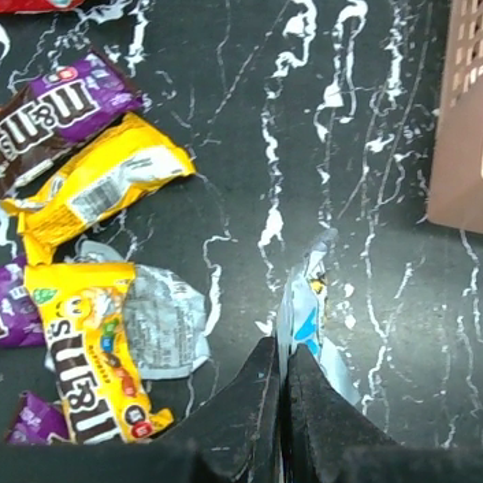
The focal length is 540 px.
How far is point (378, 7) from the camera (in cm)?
40.8
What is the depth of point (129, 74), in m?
0.375
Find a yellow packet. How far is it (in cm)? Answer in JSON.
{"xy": [130, 162], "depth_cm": 33.5}
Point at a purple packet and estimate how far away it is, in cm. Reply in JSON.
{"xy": [66, 107], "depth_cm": 33.9}
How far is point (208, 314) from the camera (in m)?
0.355
